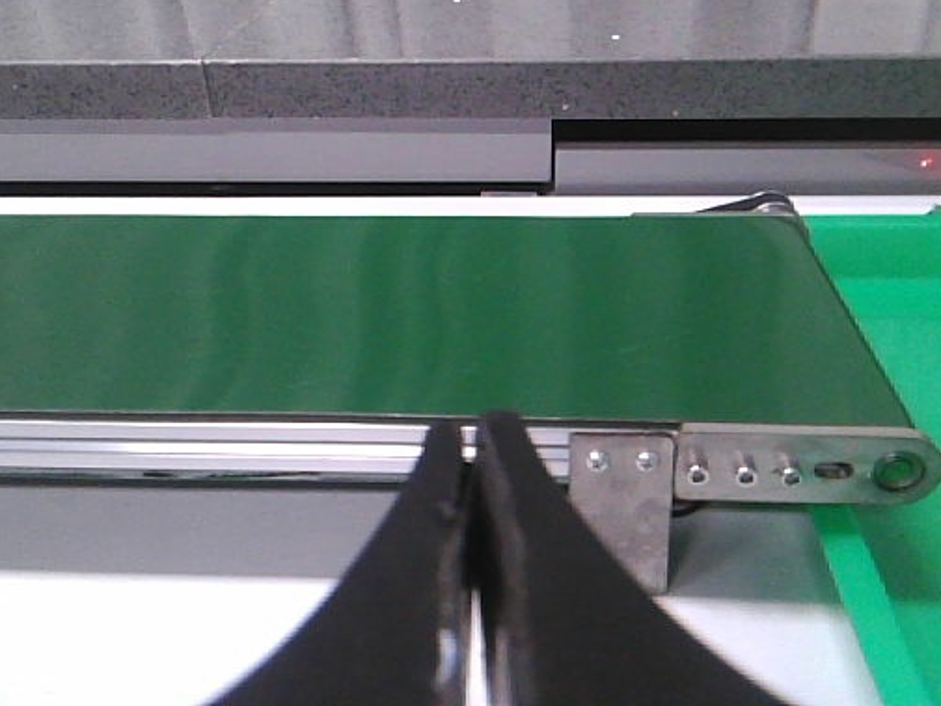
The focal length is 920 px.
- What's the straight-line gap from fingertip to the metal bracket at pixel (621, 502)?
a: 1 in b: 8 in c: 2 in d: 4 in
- b
